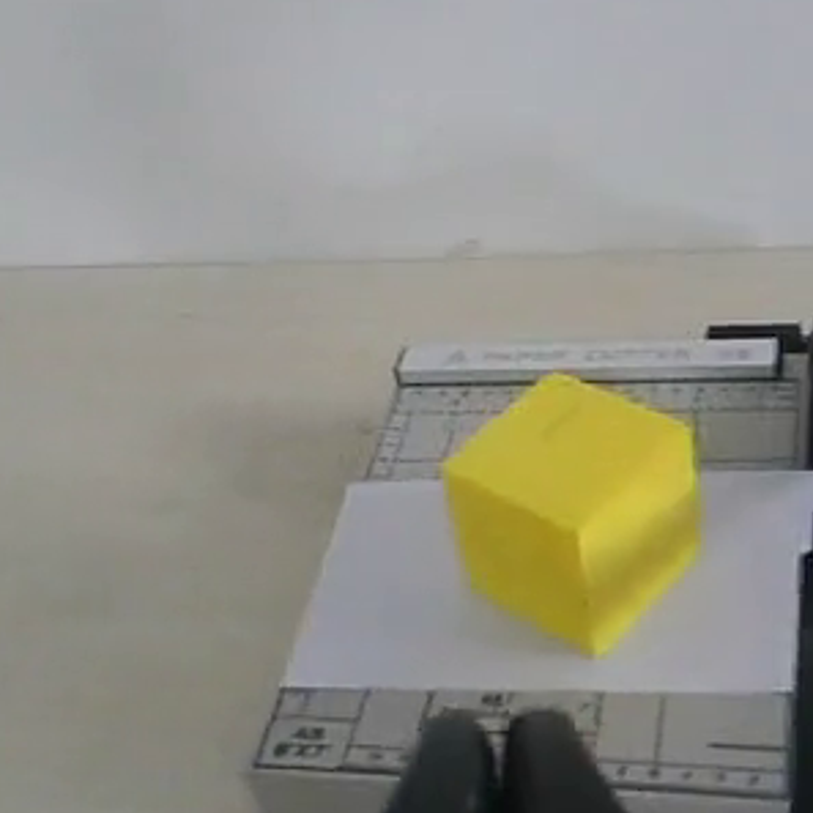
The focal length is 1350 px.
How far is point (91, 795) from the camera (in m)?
0.496
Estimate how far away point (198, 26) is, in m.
0.673
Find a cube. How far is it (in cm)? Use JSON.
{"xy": [573, 507], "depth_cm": 42.3}
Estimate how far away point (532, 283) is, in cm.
70.0
